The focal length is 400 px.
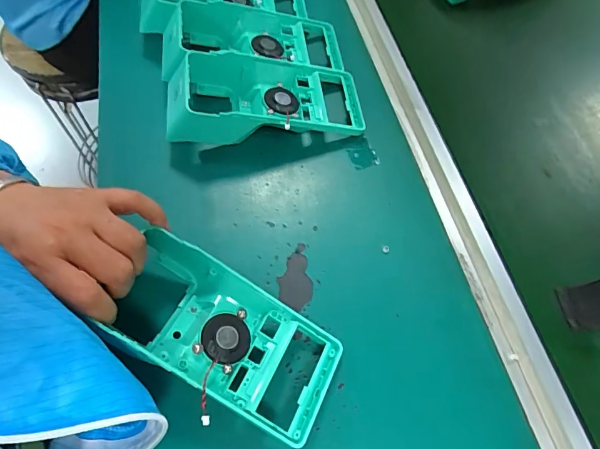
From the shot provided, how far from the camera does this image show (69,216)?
24.9 cm

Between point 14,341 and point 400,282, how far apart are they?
26.5cm

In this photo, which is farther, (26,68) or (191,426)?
(26,68)

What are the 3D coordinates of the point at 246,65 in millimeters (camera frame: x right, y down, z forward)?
(-53, -158, 401)

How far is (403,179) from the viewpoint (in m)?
0.38

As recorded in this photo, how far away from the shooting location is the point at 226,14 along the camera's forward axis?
439 millimetres

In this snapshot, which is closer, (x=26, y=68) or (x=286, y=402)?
(x=286, y=402)

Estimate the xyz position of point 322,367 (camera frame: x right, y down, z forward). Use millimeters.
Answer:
(16, 105, 290)

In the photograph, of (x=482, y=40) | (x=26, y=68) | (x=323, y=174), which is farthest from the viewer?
(x=26, y=68)

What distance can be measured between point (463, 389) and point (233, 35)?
41.5 cm

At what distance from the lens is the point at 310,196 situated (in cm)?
36.7

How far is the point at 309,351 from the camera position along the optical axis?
0.30 m

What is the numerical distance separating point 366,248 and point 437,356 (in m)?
0.10

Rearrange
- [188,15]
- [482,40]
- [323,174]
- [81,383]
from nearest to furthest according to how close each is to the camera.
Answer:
[81,383] → [323,174] → [188,15] → [482,40]

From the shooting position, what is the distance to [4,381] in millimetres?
182

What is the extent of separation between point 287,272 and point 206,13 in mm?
297

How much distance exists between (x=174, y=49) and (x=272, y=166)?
0.505ft

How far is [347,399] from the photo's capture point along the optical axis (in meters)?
0.29

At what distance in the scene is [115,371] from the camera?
0.695ft

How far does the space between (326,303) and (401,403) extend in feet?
0.29

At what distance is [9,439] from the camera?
16.2 cm

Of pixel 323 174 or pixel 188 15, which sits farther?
pixel 188 15

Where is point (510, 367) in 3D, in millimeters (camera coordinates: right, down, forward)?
(157, 107, 305)
